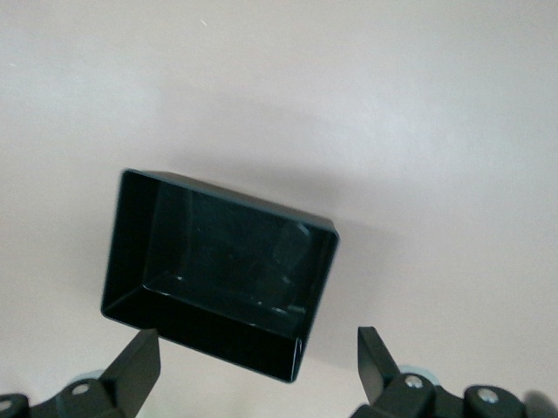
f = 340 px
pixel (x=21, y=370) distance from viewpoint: 70.2 centimetres
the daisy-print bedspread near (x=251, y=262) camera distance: not found
